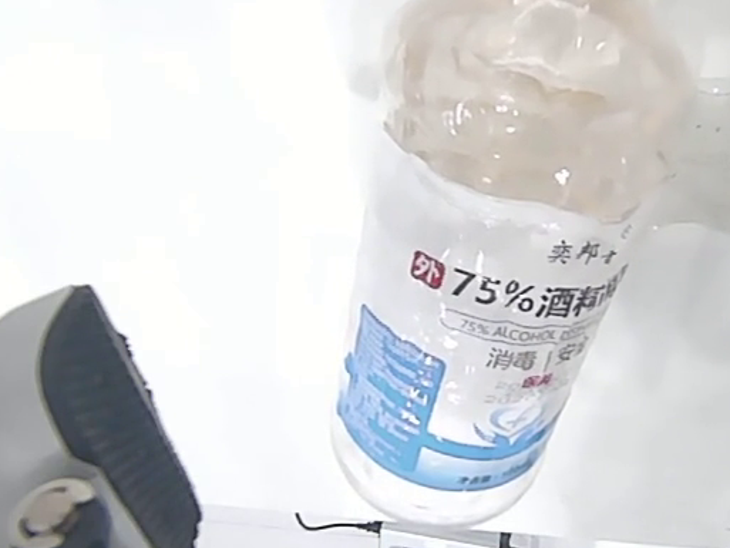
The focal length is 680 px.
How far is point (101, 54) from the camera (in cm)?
18.2
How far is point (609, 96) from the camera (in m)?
0.13
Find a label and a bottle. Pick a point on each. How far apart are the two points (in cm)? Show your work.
Label: at (480, 302), depth ≈ 14.1 cm
Bottle: at (537, 83), depth ≈ 12.5 cm
Offset across the image ≈ 4.1 cm
Depth offset = 14.1 - 12.5 = 1.6 cm
Straight-line distance = √(offset across the image² + depth offset²) = √(4.1² + 1.6²) = 4.4 cm
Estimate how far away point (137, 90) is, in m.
0.19
